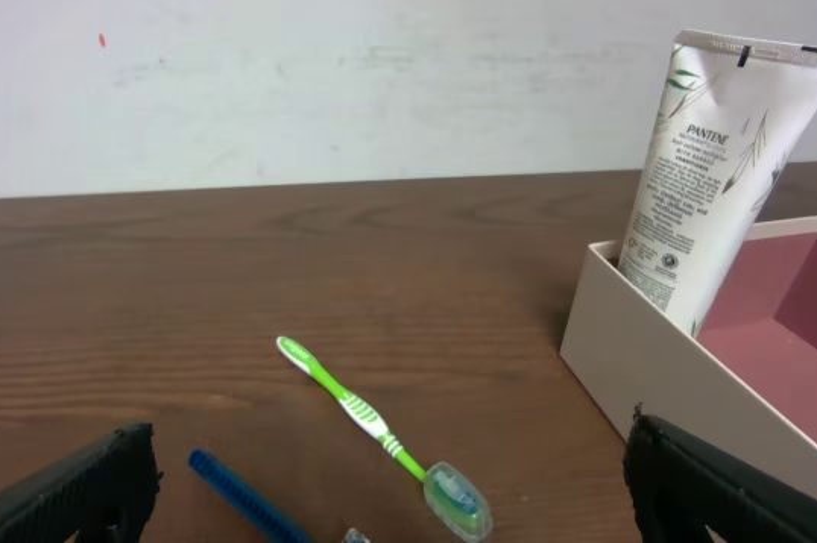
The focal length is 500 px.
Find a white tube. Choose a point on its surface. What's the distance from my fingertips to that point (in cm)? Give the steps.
Where the fingertips would meet: pixel (376, 445), depth ≈ 9.5 cm
White tube: pixel (747, 85), depth ≈ 20.7 cm
Forward = object depth - fingertip depth = 20.7 - 9.5 = 11.2 cm
Right of the fingertips ≈ 15.6 cm
Down from the fingertips ≈ -11.2 cm
Total distance = √(forward² + right² + down²) = √(11.2² + 15.6² + (-11.2)²) = 22.2 cm
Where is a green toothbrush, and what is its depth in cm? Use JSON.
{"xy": [454, 498], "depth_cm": 23.6}
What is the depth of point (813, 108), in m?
0.191
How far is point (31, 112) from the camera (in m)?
0.519
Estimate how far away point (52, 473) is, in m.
0.071
